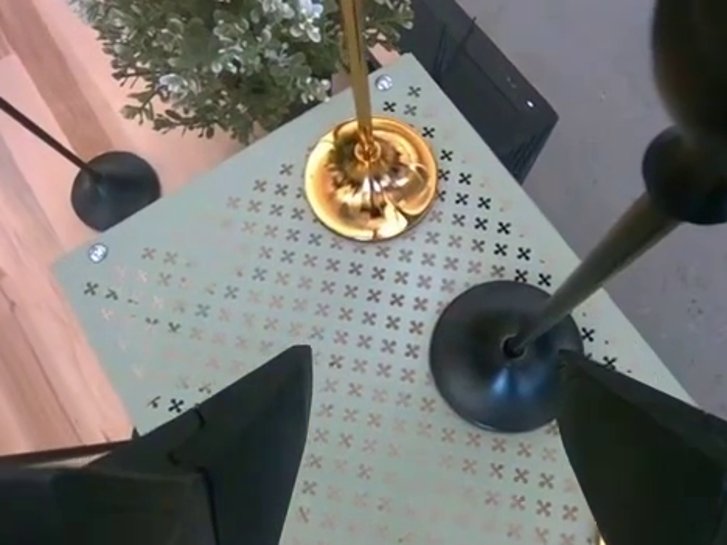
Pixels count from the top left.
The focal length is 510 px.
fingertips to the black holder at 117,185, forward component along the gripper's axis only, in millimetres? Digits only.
289
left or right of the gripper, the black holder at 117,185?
left
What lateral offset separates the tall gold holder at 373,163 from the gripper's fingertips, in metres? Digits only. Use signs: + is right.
-0.016
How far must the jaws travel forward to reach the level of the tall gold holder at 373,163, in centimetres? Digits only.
14.0
